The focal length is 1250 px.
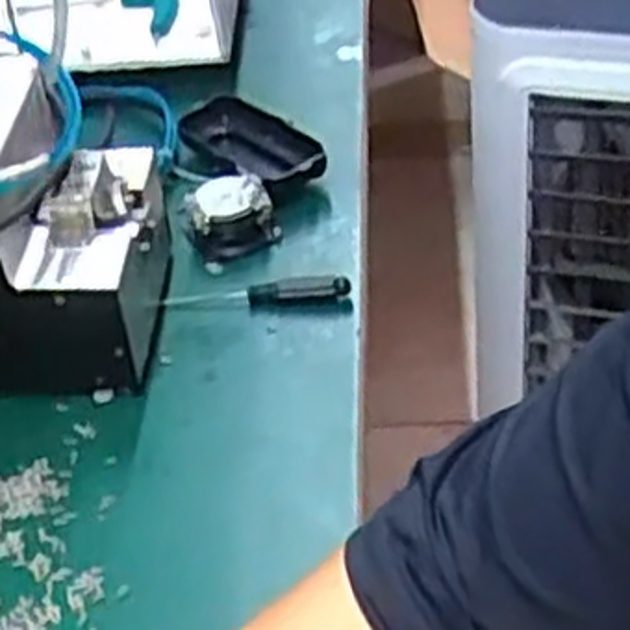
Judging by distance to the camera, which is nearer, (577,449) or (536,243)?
(577,449)

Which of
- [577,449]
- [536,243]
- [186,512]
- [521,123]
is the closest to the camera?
[577,449]

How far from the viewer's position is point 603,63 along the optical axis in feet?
2.526

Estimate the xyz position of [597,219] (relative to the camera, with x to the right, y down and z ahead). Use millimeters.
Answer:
(197, -67, 863)

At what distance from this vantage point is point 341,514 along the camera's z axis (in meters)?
0.622

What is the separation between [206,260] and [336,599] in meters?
0.367

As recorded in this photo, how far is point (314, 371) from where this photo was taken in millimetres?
693

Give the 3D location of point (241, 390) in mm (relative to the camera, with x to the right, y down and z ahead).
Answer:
(-40, 41, 692)

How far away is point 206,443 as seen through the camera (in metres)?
0.666

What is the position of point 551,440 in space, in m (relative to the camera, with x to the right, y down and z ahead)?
(0.073, 0.039, 0.387)

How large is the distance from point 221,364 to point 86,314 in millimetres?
91

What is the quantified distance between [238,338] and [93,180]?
0.402 ft

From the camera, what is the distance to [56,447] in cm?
66.5

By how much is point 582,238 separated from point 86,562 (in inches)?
17.20

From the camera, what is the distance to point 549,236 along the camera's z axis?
888 millimetres

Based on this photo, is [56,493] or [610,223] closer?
[56,493]

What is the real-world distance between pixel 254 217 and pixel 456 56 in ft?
3.304

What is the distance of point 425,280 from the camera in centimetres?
211.8

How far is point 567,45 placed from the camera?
77.2cm

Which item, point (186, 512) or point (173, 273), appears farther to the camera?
point (173, 273)

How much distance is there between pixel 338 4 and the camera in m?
0.978

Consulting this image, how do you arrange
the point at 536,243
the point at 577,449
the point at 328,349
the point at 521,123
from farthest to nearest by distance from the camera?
the point at 536,243, the point at 521,123, the point at 328,349, the point at 577,449

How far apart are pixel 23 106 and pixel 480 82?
1.013 ft
